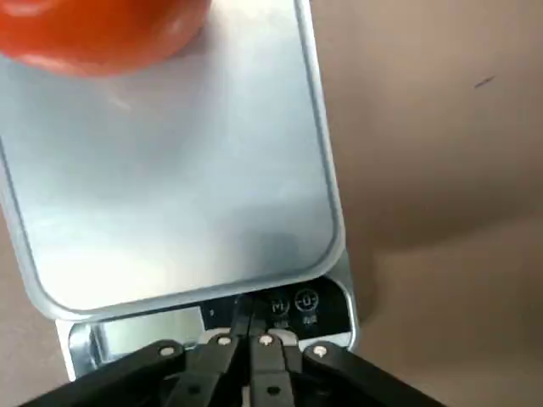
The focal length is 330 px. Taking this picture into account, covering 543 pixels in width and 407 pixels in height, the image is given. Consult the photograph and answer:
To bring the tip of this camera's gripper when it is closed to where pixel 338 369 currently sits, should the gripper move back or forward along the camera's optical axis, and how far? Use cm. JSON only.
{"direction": "back", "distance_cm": 6.2}

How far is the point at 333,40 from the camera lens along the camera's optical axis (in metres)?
0.17

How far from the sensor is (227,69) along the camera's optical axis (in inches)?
5.53

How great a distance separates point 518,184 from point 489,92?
5.3cm

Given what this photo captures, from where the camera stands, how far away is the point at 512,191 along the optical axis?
18.2 cm

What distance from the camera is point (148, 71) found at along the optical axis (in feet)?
0.46

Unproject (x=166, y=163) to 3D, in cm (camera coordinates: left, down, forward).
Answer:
(4.6, -2.0, 14.3)

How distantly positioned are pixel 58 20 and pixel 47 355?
180 mm

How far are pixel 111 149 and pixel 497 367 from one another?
0.24 m

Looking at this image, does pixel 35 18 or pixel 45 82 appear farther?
pixel 45 82

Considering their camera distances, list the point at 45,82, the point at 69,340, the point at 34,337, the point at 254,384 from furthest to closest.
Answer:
the point at 34,337
the point at 69,340
the point at 45,82
the point at 254,384

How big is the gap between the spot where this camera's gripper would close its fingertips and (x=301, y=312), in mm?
24

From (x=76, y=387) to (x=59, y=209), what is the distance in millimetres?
83

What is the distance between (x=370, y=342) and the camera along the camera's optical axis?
188 millimetres

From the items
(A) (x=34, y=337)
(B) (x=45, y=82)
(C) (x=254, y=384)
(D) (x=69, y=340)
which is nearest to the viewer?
(C) (x=254, y=384)

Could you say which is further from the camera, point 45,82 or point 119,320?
point 119,320

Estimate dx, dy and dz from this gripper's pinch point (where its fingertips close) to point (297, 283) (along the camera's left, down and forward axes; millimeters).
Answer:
(-20, -13, 7)

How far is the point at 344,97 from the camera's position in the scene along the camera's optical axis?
0.18 m

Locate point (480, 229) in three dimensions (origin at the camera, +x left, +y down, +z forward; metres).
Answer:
(-0.117, 0.012, 0.183)

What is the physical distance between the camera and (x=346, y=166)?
0.588ft

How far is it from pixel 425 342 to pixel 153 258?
0.16 m

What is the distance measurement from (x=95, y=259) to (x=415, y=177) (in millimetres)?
165

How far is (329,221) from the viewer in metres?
0.15

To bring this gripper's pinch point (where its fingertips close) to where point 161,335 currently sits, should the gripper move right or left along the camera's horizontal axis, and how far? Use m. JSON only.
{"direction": "left", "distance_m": 0.048}

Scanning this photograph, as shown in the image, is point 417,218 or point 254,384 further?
point 417,218

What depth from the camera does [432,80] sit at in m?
0.18

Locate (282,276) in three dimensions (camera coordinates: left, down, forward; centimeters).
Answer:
(-0.4, 3.1, 14.8)
